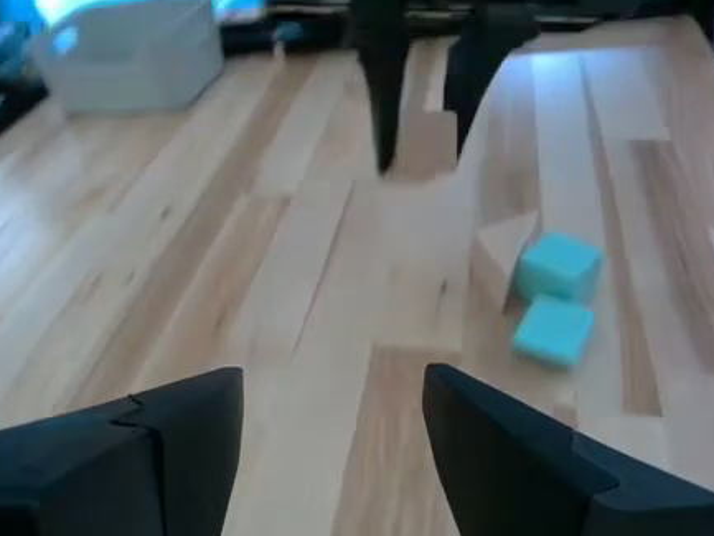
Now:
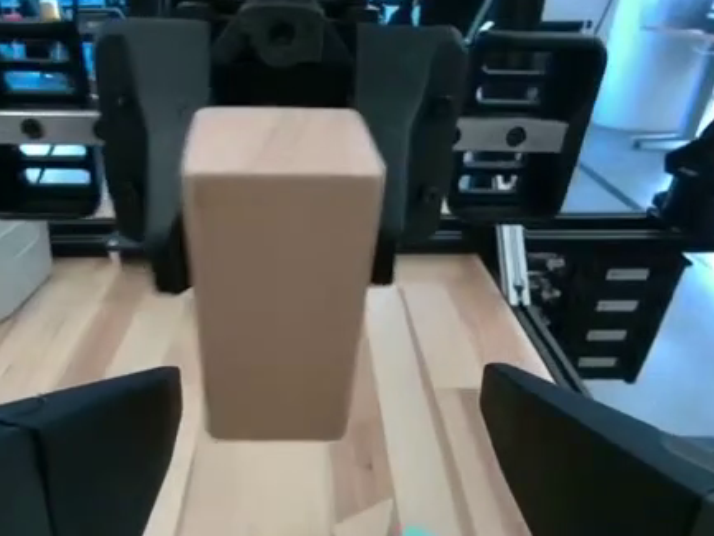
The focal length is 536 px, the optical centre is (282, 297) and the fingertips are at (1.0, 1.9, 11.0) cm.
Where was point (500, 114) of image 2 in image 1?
out of view
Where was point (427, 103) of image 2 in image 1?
out of view
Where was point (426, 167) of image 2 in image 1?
out of view
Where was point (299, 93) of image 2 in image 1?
out of view
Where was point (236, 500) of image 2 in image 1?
[387, 225]
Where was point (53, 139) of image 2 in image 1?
out of view
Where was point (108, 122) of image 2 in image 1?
out of view
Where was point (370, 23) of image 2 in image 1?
out of view
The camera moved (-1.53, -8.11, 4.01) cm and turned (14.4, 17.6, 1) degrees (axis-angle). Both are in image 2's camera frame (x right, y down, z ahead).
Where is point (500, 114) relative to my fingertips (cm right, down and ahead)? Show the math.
Match in image 1: out of view, so can't triangulate
Estimated depth ≈ 15.9 cm
Right of the camera = (x - centre x) × depth / focal length = (500 - 282) × 15.9 / 536 = 6.5 cm
Down from the camera = (y - centre y) × depth / focal length = (114 - 297) × 15.9 / 536 = -5.4 cm
From the fingertips = (right, down, depth) - fingertips = (6.5, -5.4, 15.9) - (1.0, 1.9, 11.0) = (5.5, -7.3, 4.9) cm
Between the fingers? no
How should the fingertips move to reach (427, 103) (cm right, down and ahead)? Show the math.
Match in image 1: out of view, so can't triangulate
Estimated depth ≈ 13.9 cm
Right of the camera = (x - centre x) × depth / focal length = (427 - 282) × 13.9 / 536 = 3.8 cm
Down from the camera = (y - centre y) × depth / focal length = (103 - 297) × 13.9 / 536 = -5.0 cm
From the fingertips = (right, down, depth) - fingertips = (3.8, -5.0, 13.9) - (1.0, 1.9, 11.0) = (2.8, -6.9, 2.9) cm
Between the fingers? no
